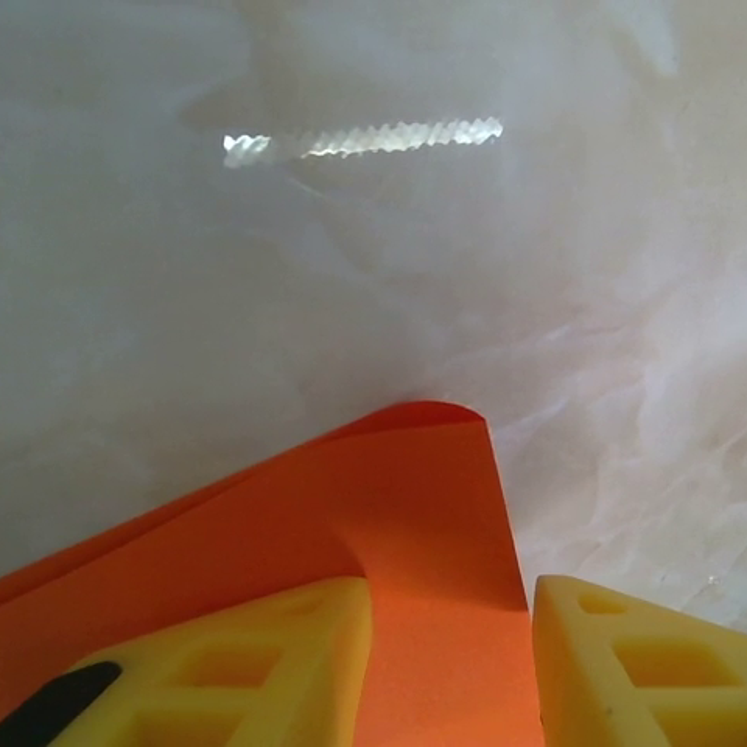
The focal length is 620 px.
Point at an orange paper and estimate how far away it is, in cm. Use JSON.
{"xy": [392, 498], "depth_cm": 8.5}
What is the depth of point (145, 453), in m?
0.068
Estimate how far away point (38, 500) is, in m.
0.064
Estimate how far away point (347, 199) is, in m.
0.068
